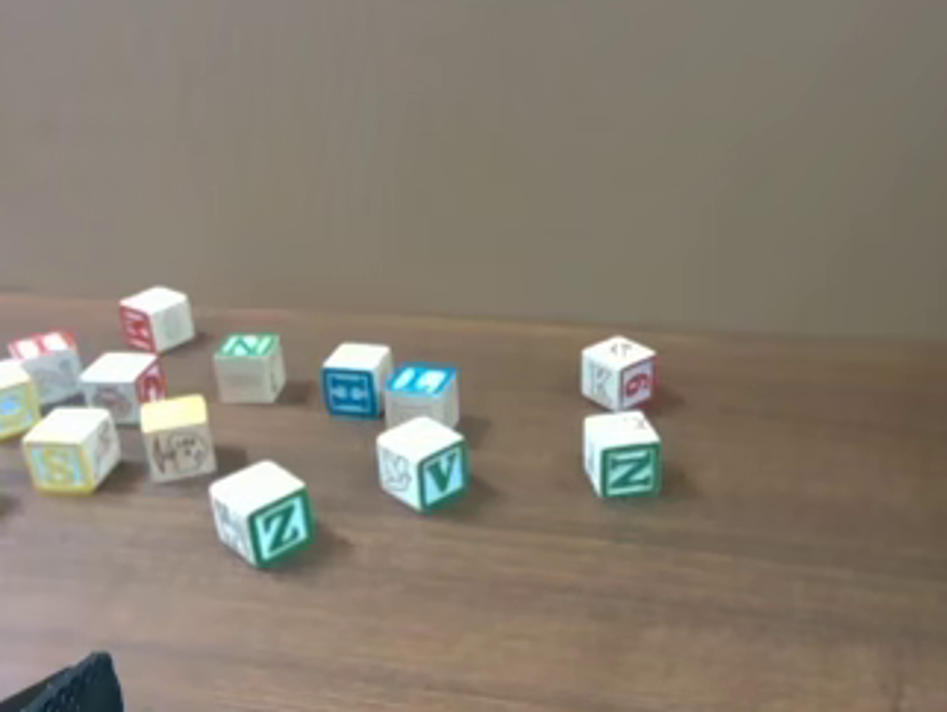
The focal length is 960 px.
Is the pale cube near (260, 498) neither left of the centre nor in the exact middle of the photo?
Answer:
no
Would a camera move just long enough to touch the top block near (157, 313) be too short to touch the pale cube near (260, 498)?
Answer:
no
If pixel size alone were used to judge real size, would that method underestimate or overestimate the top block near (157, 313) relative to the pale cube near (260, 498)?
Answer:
underestimate
